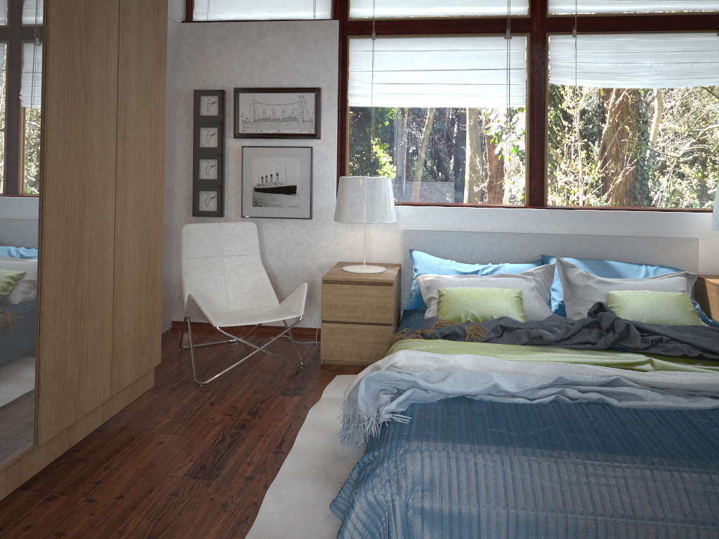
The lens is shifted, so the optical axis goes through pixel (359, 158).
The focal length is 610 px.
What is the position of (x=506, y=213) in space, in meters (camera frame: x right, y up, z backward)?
(0.98, -0.36, -4.08)

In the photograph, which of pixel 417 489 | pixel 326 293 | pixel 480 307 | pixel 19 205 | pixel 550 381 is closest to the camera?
pixel 417 489

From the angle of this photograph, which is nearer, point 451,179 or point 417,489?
point 417,489

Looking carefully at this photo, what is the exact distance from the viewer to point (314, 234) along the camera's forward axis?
4.26 m

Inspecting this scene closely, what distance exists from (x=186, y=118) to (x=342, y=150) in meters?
1.15

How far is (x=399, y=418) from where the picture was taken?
6.90 feet

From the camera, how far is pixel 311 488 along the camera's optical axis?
2155mm

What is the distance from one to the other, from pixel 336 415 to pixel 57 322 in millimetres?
1326

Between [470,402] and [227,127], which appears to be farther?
[227,127]

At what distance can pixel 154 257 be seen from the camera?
9.22ft

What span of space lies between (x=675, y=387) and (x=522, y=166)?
2086 mm

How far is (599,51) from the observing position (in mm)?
4127

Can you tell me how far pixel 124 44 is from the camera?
99.5 inches

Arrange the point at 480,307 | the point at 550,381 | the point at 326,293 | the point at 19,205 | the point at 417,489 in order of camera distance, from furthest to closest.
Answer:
the point at 326,293 → the point at 480,307 → the point at 550,381 → the point at 19,205 → the point at 417,489

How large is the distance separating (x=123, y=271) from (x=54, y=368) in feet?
1.70

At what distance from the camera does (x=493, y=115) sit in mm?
4244

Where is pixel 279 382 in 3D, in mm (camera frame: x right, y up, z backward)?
(-429, -1206, -3301)

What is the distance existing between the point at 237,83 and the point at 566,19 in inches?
91.3

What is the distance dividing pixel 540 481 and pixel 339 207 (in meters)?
2.21

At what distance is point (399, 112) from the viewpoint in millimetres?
4331

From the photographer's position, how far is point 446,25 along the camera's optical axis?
4292mm

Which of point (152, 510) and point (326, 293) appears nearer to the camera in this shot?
point (152, 510)

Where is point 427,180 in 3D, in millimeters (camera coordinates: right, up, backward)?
(475, -157, -4299)
